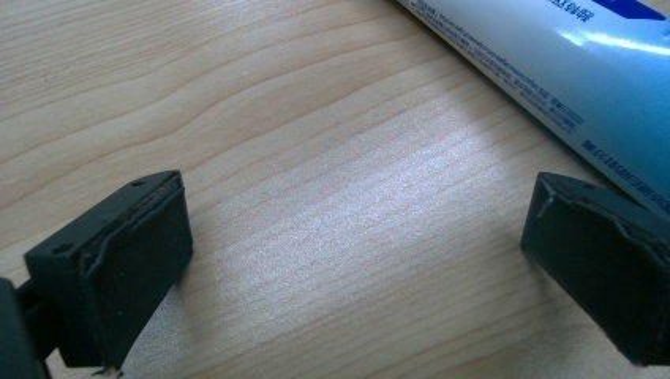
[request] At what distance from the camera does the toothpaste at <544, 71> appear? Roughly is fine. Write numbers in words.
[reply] four inches
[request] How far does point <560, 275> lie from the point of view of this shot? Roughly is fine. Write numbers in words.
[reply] three inches
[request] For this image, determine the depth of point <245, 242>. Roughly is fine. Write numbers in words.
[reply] four inches
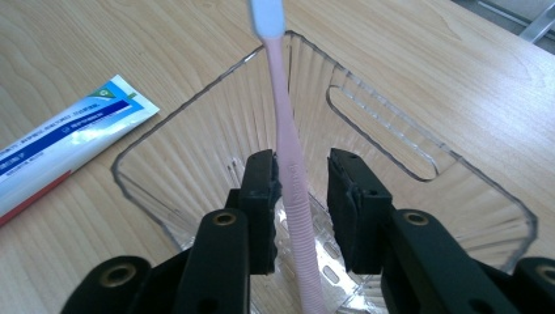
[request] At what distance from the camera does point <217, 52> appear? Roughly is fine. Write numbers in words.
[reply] eleven inches
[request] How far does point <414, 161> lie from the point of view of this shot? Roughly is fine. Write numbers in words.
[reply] nine inches
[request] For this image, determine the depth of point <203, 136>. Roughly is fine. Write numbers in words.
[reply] five inches
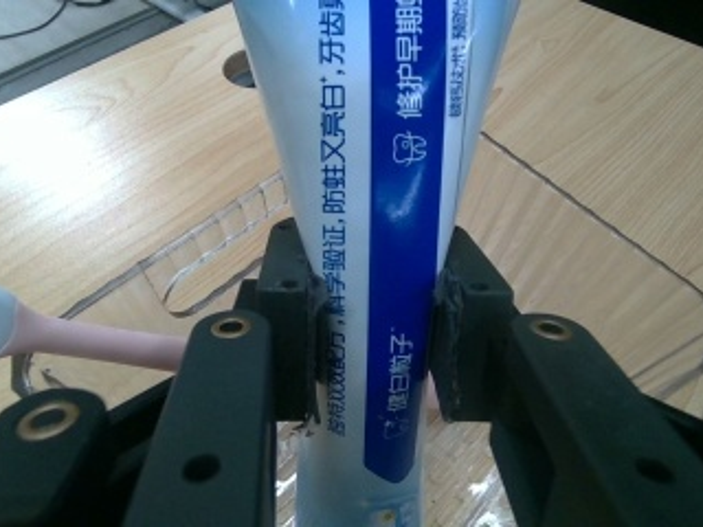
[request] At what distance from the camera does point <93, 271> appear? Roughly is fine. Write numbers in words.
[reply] nine inches
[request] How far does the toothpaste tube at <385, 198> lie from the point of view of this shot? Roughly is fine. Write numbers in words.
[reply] three inches
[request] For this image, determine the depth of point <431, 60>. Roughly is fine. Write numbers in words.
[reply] three inches
